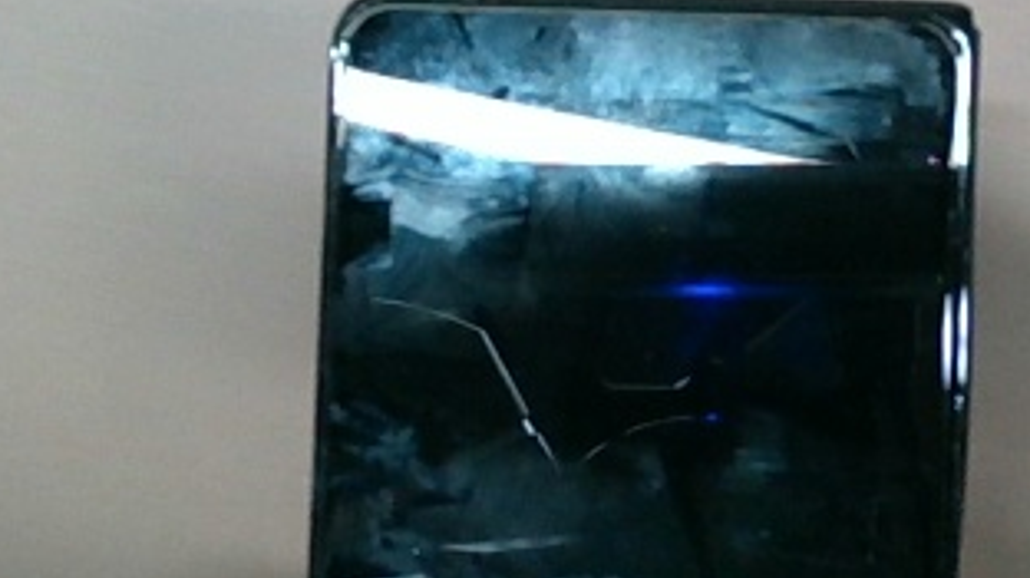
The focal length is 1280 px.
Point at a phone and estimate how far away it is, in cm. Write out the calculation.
Location: (642, 384)
Edges: (314, 472), (957, 495)
Span in the image = √((957 - 314)² + (495 - 472)²) = 643 px
Actual span ≈ 6.6 cm
Depth = focal length · actual span / span in the image = 1280 · 6.6 / 643 = 13.1 cm
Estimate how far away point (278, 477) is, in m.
0.210
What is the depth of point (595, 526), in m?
0.131
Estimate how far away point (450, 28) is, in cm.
13.3
